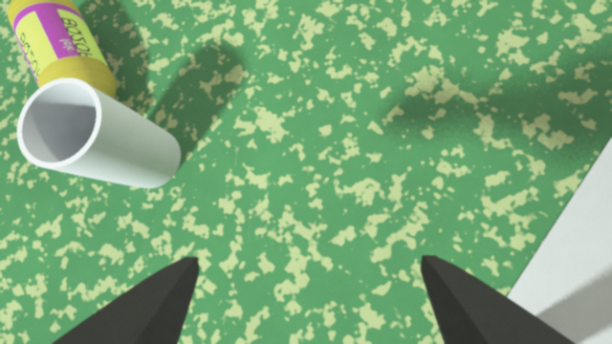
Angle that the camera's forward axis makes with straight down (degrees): 14
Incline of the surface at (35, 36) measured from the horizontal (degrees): 1
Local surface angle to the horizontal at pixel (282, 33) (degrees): 0
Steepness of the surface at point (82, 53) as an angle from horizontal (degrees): 55
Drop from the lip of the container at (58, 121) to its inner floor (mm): 91
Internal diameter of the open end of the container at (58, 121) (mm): 49
